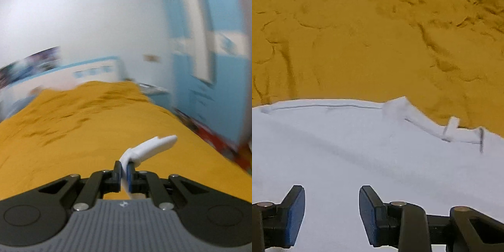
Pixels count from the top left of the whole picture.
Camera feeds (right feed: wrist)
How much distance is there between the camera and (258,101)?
0.300 m

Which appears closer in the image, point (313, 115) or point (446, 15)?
point (313, 115)

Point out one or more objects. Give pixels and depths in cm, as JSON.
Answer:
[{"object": "white shirt", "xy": [369, 159], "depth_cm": 31.0}]

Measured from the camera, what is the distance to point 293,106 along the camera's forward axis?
1.015ft

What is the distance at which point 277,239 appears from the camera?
0.096m

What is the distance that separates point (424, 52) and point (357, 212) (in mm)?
421

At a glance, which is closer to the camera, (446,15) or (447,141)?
(447,141)

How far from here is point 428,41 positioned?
64.4 centimetres

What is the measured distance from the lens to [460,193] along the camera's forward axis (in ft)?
1.102

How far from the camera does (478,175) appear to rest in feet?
1.240

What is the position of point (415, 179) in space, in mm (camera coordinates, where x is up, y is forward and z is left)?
(-59, 319, -43)

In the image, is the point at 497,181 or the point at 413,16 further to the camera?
the point at 413,16

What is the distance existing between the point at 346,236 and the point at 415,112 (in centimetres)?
22.3

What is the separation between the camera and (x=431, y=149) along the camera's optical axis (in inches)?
14.61

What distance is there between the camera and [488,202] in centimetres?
34.3

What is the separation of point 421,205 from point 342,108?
0.481ft

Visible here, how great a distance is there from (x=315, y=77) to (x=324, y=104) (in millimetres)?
60

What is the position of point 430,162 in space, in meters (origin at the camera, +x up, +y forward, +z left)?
(-0.045, 0.352, -0.064)
